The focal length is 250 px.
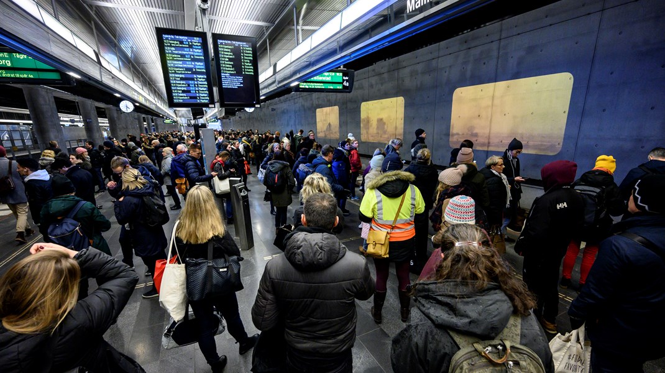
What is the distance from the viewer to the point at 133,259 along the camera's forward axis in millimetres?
4371

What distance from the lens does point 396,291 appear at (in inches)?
134

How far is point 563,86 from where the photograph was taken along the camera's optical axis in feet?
15.3

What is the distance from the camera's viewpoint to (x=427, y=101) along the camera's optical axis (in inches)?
287

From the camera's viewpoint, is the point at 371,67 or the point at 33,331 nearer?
the point at 33,331

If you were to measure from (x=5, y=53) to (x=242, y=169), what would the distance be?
5.33 metres

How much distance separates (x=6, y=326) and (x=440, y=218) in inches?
137

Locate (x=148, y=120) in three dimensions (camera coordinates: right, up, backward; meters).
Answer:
(-25.24, 9.10, -34.81)

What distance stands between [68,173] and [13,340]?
5.47 metres

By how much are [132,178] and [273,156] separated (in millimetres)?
4352

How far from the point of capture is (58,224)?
276cm

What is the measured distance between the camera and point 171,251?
198 centimetres

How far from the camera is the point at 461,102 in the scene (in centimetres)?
642

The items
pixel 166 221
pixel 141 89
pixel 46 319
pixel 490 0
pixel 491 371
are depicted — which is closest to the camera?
pixel 491 371

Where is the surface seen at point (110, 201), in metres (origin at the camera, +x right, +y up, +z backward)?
(-6.93, -0.46, -7.90)

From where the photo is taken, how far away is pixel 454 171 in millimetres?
3082

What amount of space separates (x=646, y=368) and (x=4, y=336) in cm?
440

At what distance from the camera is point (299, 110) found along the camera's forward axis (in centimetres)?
1530

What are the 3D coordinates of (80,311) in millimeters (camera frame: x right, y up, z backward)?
(-1190, -591, -1196)

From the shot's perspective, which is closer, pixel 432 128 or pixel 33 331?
pixel 33 331

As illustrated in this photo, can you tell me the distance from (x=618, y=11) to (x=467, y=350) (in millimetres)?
6027

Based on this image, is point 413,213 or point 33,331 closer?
point 33,331

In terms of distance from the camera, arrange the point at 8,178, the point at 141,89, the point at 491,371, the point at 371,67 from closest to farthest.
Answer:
1. the point at 491,371
2. the point at 8,178
3. the point at 371,67
4. the point at 141,89
